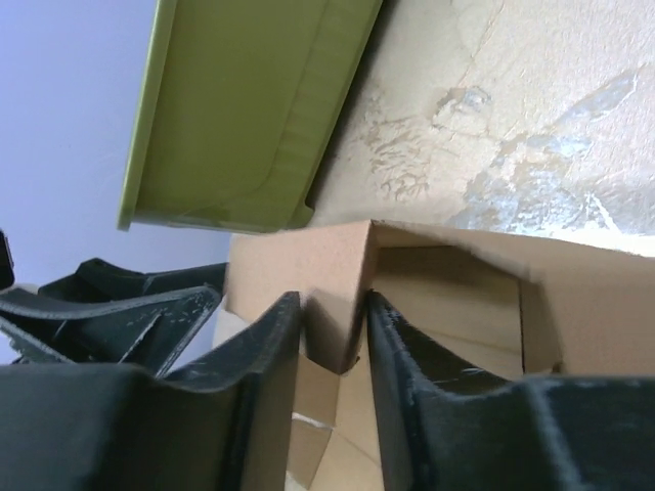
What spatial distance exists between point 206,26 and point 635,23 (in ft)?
0.78

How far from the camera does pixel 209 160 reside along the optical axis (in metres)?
0.32

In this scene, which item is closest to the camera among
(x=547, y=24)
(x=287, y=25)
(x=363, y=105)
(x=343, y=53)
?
(x=547, y=24)

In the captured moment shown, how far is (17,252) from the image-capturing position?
560 millimetres

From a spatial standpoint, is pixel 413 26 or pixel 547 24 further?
pixel 413 26

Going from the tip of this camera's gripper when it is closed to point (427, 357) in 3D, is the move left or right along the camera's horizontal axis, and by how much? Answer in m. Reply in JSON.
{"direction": "right", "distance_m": 0.021}

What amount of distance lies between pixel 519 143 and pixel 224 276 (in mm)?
210

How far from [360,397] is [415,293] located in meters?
0.09

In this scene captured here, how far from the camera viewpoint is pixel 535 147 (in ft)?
0.63

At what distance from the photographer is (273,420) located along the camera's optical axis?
82mm

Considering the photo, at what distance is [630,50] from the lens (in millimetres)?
161

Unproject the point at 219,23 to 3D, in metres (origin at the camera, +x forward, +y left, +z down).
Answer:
(0.268, 0.078, -0.154)

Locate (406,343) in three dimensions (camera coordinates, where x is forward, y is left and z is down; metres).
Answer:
(0.093, -0.016, 0.021)

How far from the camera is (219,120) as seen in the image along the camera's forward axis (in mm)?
302

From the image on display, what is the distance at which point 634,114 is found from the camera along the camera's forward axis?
156 mm

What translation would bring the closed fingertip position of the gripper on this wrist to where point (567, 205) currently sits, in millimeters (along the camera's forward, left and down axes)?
(25, -103, -38)

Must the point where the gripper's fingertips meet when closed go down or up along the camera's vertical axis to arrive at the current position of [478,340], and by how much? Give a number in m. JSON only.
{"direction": "down", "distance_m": 0.027}

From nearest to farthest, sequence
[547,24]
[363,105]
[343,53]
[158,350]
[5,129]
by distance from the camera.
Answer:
[547,24]
[158,350]
[343,53]
[363,105]
[5,129]

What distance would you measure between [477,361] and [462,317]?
24 millimetres

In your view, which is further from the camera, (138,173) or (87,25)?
(87,25)

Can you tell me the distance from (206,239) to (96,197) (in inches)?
6.79

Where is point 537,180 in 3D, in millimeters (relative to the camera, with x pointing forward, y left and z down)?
(189, -96, -34)

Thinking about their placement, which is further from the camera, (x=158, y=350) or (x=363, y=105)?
(x=363, y=105)

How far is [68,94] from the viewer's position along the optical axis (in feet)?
1.85

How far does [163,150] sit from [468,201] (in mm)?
219

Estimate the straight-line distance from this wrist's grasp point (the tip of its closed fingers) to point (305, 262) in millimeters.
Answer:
22

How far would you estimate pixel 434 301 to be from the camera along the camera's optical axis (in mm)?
230
